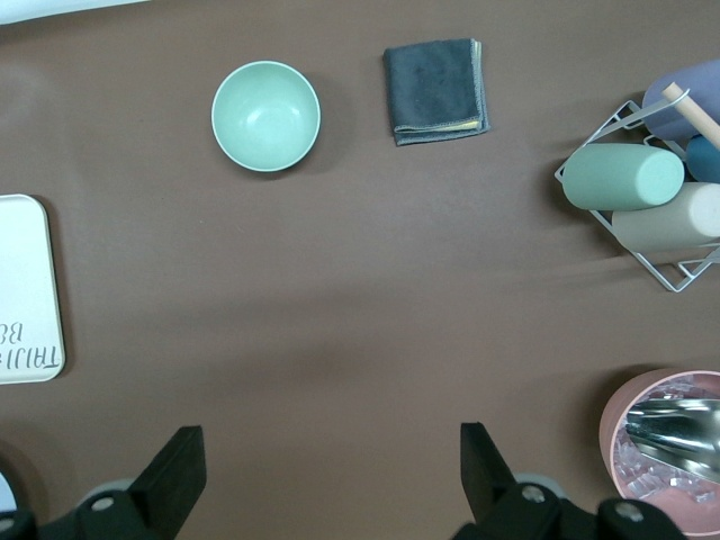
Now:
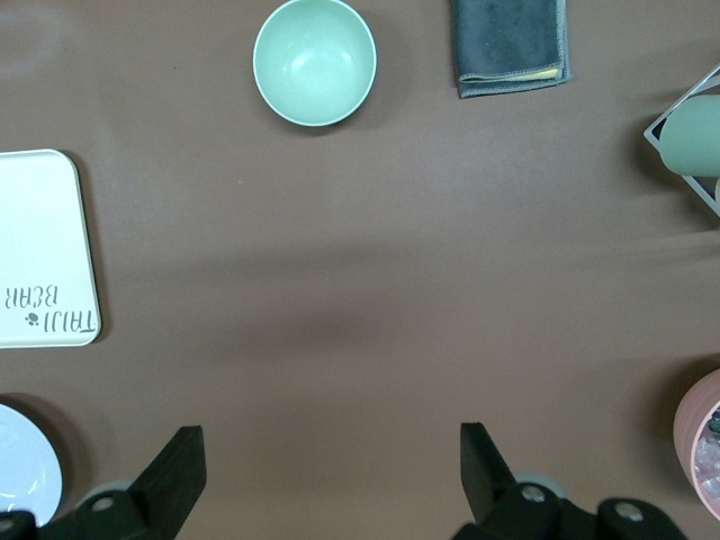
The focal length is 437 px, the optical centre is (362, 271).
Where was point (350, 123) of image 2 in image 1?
[300, 168]
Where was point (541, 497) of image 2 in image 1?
on the gripper
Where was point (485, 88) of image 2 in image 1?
[417, 137]
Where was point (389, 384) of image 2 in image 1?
[343, 406]
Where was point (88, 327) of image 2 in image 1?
[52, 363]
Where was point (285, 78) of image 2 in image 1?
[241, 130]
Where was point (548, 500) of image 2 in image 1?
on the gripper
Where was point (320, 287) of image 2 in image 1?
[276, 317]
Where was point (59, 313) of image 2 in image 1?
[22, 349]
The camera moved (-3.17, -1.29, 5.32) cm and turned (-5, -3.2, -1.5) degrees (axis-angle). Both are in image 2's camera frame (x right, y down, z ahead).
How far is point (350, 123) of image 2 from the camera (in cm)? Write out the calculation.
In image 1: (300, 168)
Lens distortion: small
With the camera's turn undone = (300, 168) rotated by (5, 3.2, 1.5) degrees = (327, 126)
Shift in x = 327 - 350 = -23 px
Pixels from centre = 327 - 362 = -35 px
Depth = (focal length * move right - pixels from centre * move ahead) / shift = (437 * (-3.17) - (-35) * 5.32) / (-23) = (-1385.29 - (-186.2)) / (-23) = -1199.09 / (-23) = 52.1 cm
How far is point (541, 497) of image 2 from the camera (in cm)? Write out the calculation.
In image 1: it moves with the camera, so can't triangulate
Depth by eye ≈ 10.2 cm
